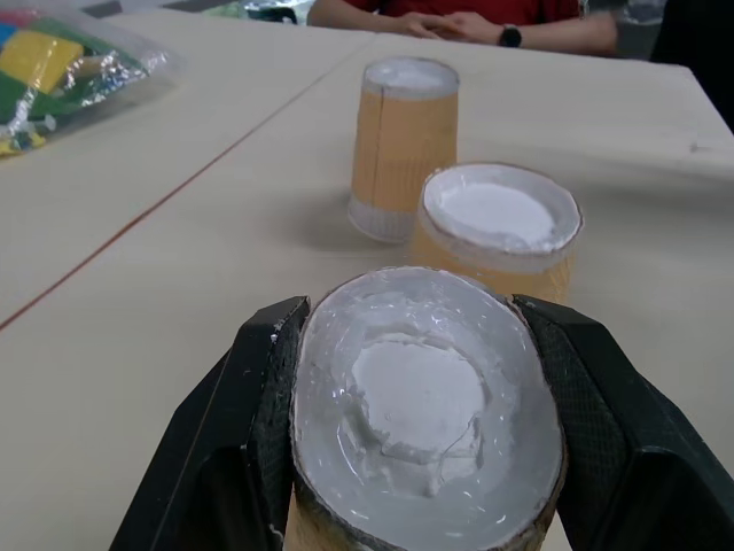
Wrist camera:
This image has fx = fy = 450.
the spot at pixel (344, 455) camera range (metres): 0.071
Euclidean the spot at pixel (449, 308)–the person @ (460, 17) (metres): 0.903
more remote of the spot at pixel (278, 521) and the spot at pixel (445, 98): spot at pixel (445, 98)
the spot at pixel (207, 200) or the person @ (460, 17) farther away: person @ (460, 17)
camera depth of the spot at pixel (93, 295) (metres): 0.216
depth at the spot at pixel (449, 308) (metres): 0.094
the spot at pixel (501, 450) range from camera (metres): 0.073
